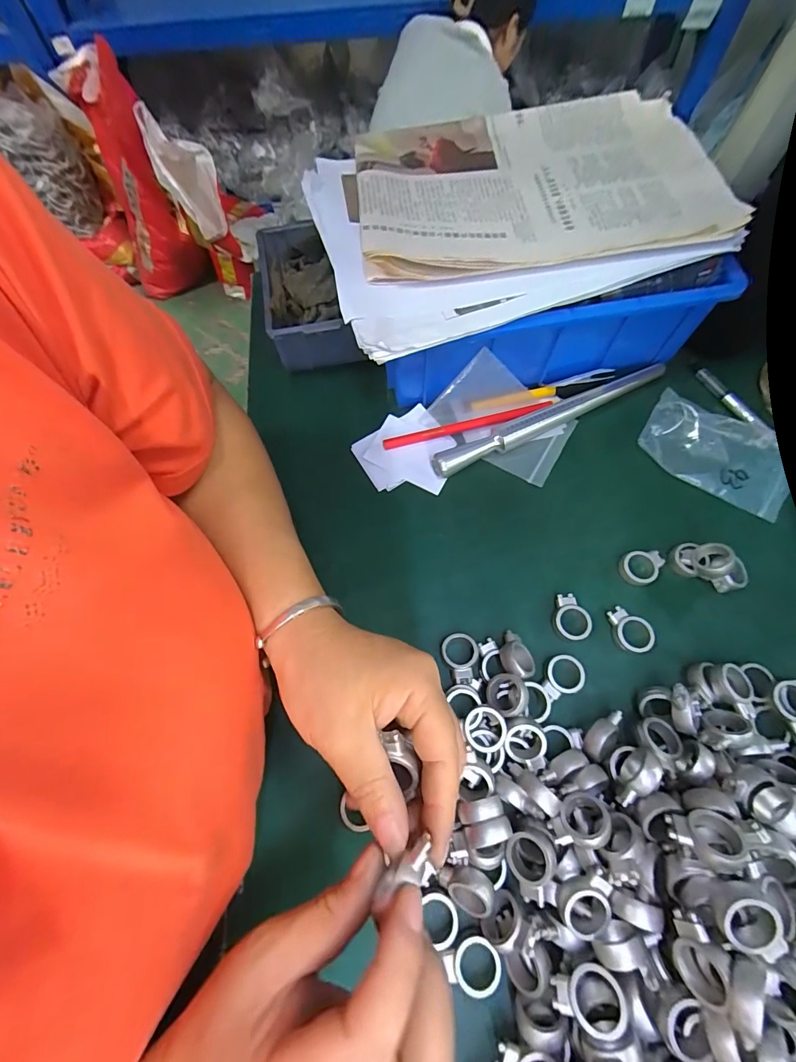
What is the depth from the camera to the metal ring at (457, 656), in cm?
28.8
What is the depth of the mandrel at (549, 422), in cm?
36.0
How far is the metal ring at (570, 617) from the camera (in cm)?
30.2
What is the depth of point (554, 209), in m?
0.32
